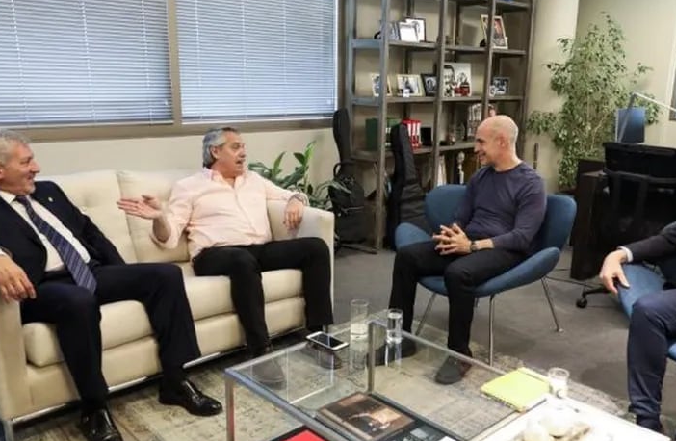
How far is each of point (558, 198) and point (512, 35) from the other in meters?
3.60

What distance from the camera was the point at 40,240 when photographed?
2.28m

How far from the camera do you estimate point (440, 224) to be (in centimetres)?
307

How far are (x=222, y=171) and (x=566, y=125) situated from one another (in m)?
3.92

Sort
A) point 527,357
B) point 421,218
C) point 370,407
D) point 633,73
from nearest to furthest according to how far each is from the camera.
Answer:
1. point 370,407
2. point 527,357
3. point 421,218
4. point 633,73

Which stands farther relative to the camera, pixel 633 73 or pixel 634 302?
pixel 633 73

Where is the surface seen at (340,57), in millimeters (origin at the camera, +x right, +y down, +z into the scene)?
(24, -1241, 4584)

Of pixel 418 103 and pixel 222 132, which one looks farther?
pixel 418 103

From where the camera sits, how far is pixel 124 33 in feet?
11.5

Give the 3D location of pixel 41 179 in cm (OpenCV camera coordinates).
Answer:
(-125, -17, 264)

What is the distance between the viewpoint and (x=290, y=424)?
87.0 inches

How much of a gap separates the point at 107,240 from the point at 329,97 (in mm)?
2447

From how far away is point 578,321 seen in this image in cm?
323

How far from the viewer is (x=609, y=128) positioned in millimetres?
5511

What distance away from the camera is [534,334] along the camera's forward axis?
3.05 m

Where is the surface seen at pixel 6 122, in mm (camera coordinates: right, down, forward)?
(-1689, -497, 3198)

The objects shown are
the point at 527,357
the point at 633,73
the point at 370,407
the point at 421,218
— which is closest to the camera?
the point at 370,407

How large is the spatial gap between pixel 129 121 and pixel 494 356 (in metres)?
2.45

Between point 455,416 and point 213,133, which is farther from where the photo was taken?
point 213,133

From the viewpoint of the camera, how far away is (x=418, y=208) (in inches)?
177

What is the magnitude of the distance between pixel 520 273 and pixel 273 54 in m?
2.55

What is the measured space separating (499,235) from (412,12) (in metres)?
2.77

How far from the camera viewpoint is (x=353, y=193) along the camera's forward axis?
14.2 feet
